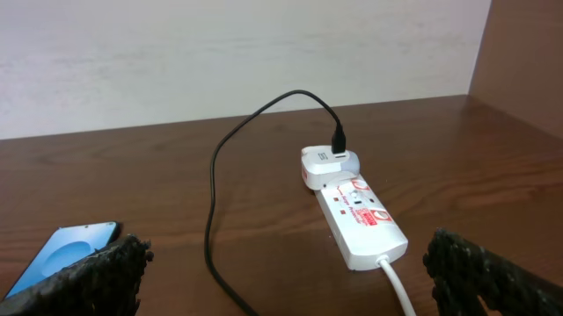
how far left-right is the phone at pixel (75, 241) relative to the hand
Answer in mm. Just about 227 mm left.
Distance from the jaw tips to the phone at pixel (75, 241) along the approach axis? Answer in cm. 17.3 cm forward.
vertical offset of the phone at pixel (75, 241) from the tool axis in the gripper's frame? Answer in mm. Move the gripper 145 mm down.
